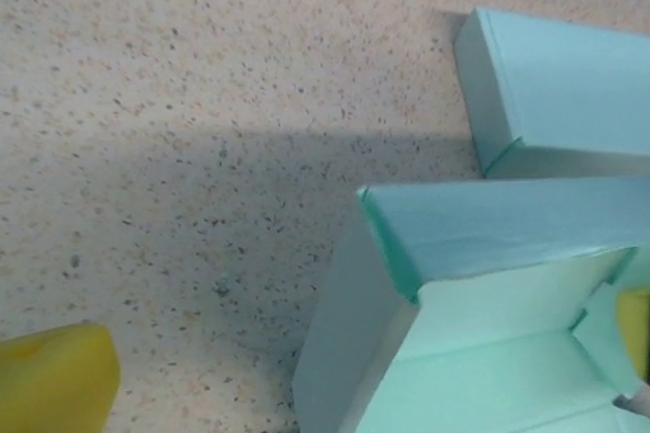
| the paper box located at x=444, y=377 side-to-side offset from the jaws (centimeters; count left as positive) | -2.6 |
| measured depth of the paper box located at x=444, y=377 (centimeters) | 23.4 |
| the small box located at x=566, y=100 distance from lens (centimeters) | 32.8 |
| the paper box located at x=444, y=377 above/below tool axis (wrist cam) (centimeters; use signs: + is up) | -11.9 |
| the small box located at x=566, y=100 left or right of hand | right |
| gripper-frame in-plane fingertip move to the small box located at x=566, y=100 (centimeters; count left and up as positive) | -10.8, -4.6 |
